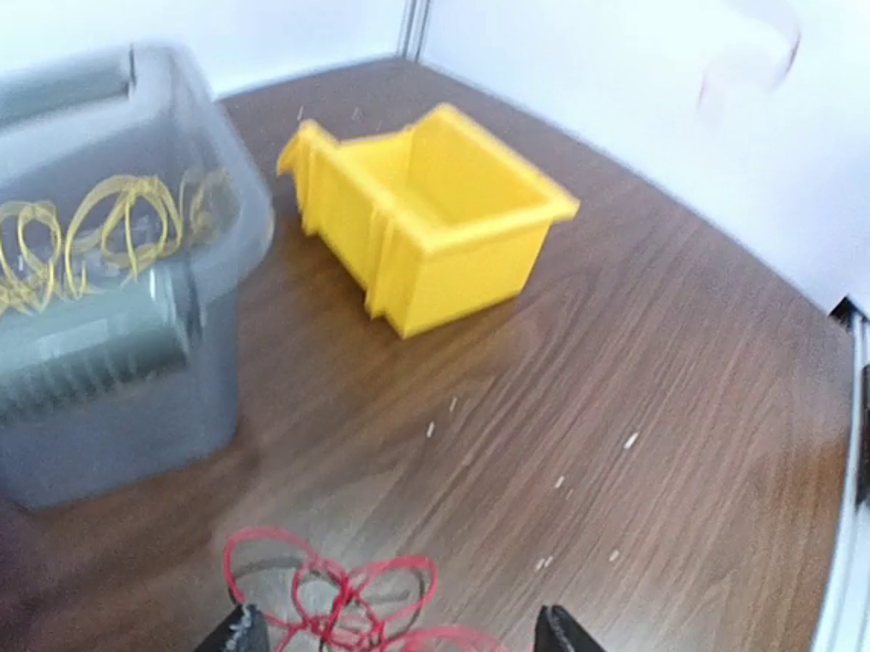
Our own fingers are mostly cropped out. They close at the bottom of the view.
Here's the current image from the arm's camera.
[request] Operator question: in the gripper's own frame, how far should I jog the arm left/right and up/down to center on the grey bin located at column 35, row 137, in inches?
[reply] Left by 9.2 in and up by 4.6 in.
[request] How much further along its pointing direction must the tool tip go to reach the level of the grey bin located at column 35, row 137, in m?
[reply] Roughly 0.222 m.
